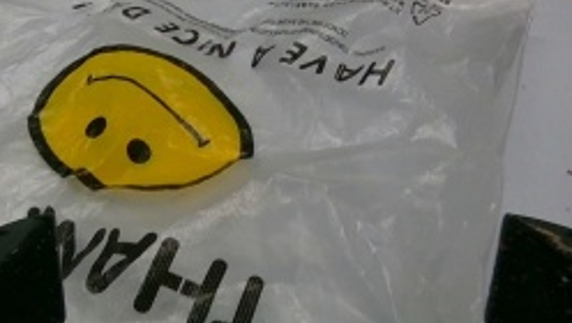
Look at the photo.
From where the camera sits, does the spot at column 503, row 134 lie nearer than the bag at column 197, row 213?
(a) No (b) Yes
a
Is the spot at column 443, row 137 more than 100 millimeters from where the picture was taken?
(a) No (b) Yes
b
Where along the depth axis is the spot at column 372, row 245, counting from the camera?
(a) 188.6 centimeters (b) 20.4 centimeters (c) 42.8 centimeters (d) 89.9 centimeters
b
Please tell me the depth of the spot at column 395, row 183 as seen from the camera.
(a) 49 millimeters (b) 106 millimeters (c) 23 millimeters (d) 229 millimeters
d
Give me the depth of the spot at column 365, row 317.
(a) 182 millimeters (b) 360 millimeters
a
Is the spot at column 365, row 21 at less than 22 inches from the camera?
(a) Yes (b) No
a
